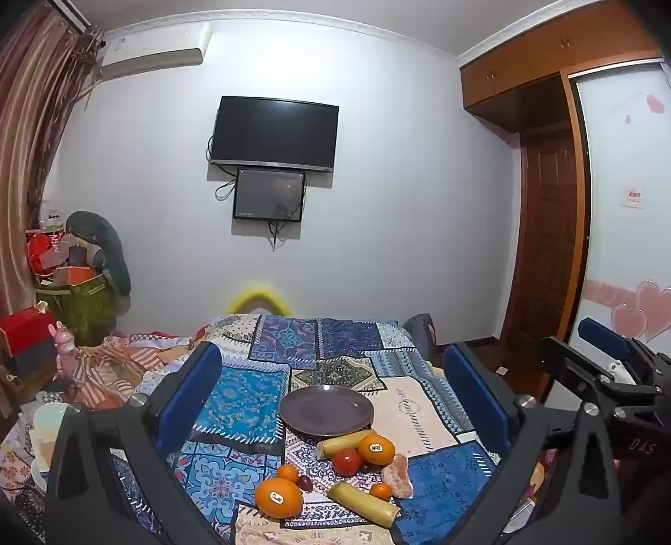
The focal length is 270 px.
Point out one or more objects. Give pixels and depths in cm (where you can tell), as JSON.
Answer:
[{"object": "dark grape", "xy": [305, 483], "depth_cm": 30.8}, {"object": "cloth", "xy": [241, 396], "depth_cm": 51.0}, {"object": "TV", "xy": [274, 135], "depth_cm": 135.5}, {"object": "empty purple plate", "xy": [327, 409], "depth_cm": 51.1}, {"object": "tomato", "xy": [346, 461], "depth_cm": 34.5}, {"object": "green bin", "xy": [87, 300]}]

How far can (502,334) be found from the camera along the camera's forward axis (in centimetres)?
206.0

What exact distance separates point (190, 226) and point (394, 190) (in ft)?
4.268

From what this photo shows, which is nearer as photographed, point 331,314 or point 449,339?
point 331,314

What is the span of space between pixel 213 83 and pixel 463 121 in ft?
6.089

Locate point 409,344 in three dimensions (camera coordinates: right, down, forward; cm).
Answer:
(24.4, 23.9, 83.9)

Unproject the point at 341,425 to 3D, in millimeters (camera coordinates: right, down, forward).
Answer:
(12, 296, 456)

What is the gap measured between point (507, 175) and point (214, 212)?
2.369 m

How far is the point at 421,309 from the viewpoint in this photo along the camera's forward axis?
1897mm

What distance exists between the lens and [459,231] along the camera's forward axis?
1.862 metres

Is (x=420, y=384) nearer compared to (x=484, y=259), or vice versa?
(x=420, y=384)

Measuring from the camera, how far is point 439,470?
1.133ft

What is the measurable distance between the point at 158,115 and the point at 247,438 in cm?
179.2

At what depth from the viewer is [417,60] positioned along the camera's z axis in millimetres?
1518

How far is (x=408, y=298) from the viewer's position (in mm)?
1844

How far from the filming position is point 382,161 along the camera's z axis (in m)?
1.612

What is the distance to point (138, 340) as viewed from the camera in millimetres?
835

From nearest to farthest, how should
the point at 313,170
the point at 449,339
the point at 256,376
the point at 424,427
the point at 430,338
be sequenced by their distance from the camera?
the point at 424,427
the point at 256,376
the point at 313,170
the point at 430,338
the point at 449,339
